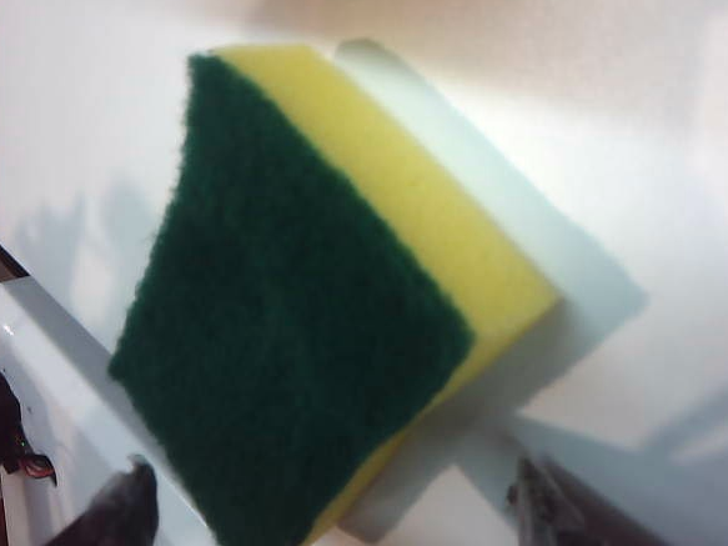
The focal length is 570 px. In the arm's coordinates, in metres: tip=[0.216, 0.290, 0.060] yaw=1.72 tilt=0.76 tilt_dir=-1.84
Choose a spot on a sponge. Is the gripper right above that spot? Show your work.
Sponge: at (299, 322)
Going straight down, the gripper lands at: (361, 450)
Gap right in the picture ~ -0.015 m
Gap up in the picture ~ 0.019 m
Picture right, in the arm's axes = (cos(yaw), sin(yaw)) = (cos(1.72), sin(1.72)) = (-0.149, 0.989)
Picture up, in the arm's axes = (-sin(yaw), cos(yaw)) = (-0.989, -0.149)
Move = gap right * picture right + gap up * picture up = -0.015 * (-0.149, 0.989) + 0.019 * (-0.989, -0.149) = (-0.017, -0.018) m
Goal = tip + move = (0.216, 0.290) + (-0.017, -0.018) = (0.199, 0.272) m
Distance to move = sqrt((-0.017)**2 + (-0.018)**2) = 0.025 m
Lined up (within 0.02 m)? 0.025 >= 0.02, so no
